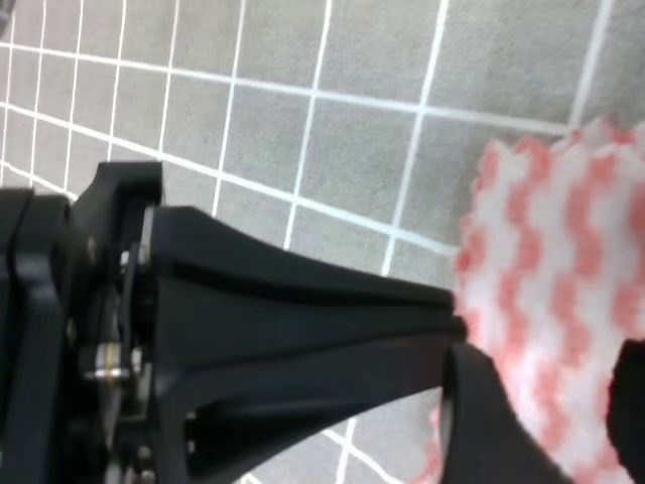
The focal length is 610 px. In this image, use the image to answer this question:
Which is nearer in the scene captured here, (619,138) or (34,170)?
(619,138)

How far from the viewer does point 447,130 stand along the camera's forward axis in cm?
18.3

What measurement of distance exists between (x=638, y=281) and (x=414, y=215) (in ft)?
0.222

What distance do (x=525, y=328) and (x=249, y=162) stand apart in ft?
0.430

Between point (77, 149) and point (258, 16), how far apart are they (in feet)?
0.546

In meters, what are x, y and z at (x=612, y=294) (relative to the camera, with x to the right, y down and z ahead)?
(0.073, 0.009, 0.151)

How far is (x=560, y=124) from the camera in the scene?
6.30 inches

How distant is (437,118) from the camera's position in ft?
0.609

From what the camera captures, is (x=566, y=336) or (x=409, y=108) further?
(x=409, y=108)

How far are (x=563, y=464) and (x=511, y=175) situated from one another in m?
0.077

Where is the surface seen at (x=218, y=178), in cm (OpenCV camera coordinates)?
(-4.0, -3.5, 26.4)

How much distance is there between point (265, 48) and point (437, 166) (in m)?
0.095

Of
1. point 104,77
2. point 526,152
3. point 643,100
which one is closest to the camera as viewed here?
point 643,100

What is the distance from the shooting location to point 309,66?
0.223 metres

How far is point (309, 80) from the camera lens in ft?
0.734

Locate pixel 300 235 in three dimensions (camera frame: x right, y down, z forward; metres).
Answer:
(-0.004, -0.009, 0.230)

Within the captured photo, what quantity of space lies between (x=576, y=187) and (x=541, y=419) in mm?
61

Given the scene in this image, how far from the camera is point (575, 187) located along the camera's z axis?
15.6cm

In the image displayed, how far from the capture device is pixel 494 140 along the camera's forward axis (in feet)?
0.568

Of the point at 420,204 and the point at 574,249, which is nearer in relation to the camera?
the point at 574,249

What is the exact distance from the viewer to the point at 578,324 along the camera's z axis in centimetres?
15.6

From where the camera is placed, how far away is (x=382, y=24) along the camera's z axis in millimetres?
199

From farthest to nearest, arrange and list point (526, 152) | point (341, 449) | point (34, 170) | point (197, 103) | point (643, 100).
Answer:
point (34, 170), point (197, 103), point (341, 449), point (526, 152), point (643, 100)
